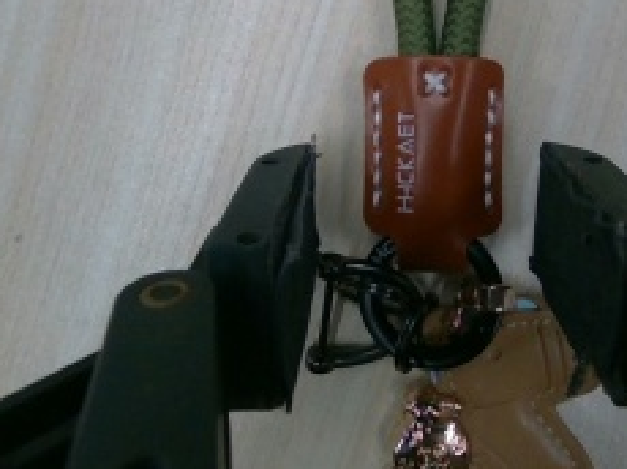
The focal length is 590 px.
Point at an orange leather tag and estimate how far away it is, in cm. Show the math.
Location: (432, 200)
Endpoints: (433, 58), (433, 268)
Apparent size = 268 − 58 = 210 px
Physical size ≈ 3.5 cm
Depth = focal length × physical size / apparent size = 590 × 3.5 / 210 = 9.8 cm
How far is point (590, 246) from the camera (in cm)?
7.5
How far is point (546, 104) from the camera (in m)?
0.113
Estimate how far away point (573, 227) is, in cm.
8.0
